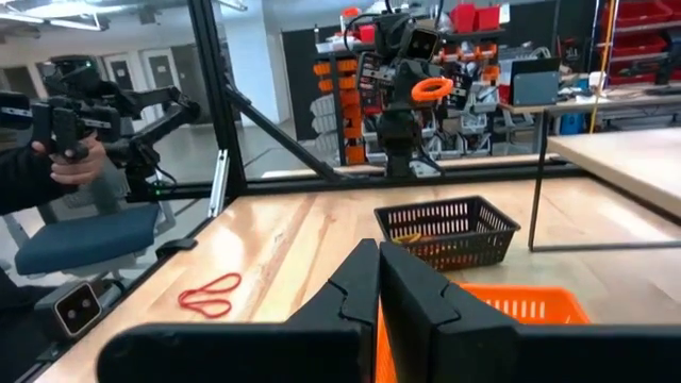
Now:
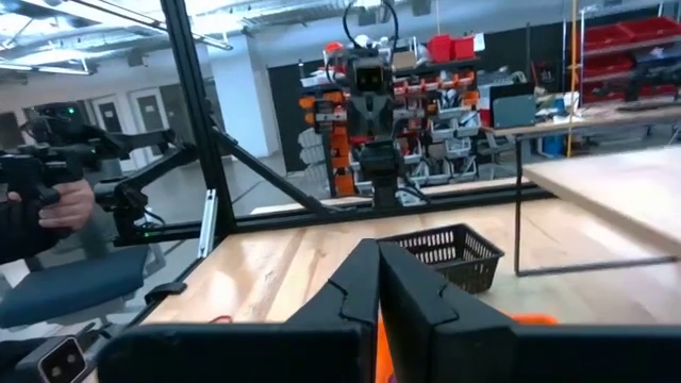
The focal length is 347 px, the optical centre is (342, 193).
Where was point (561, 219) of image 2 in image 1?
[579, 199]
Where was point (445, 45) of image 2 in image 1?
[468, 14]
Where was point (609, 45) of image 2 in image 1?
[643, 22]
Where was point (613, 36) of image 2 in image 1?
[649, 13]
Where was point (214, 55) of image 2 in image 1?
[228, 16]
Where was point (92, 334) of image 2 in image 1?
[105, 283]
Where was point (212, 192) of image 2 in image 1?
[223, 152]
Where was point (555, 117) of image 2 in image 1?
[578, 97]
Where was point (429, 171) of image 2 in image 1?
[441, 146]
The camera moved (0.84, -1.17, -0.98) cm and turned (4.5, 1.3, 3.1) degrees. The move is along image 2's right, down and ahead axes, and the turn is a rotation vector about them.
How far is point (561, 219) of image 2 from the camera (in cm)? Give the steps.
In image 1: (579, 199)
Lens distortion: small
With the camera's turn undone = (579, 199) rotated by (-4.5, -1.3, -3.1) degrees = (569, 214)
Parallax in x = 569 - 561 = 8 px, too small to triangulate
Depth by eye: about 59.6 cm
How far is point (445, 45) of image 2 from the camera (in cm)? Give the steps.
In image 1: (468, 14)
Lens distortion: small
With the camera's turn undone = (468, 14) rotated by (-4.5, -1.3, -3.1) degrees = (446, 42)
Parallax in y = 42 - 45 = -3 px, too small to triangulate
Depth by eye: about 206.2 cm
